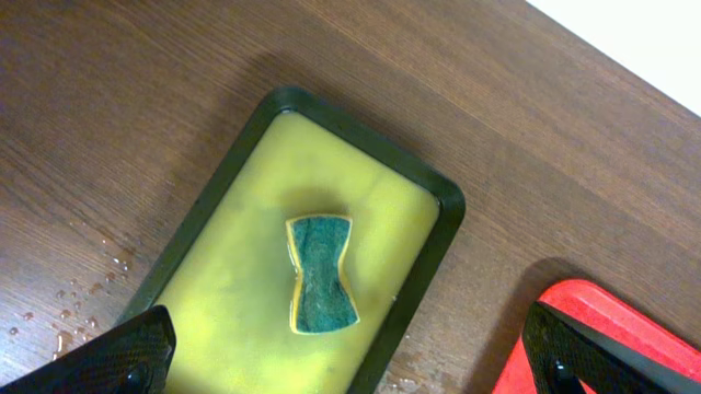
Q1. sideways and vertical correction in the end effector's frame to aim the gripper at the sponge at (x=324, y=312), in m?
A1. The in-plane displacement from the gripper axis to the sponge at (x=324, y=312) amounts to 0.021 meters left and 0.130 meters down.

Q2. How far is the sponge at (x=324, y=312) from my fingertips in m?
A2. The distance separating the sponge at (x=324, y=312) from the fingertips is 0.192 meters.

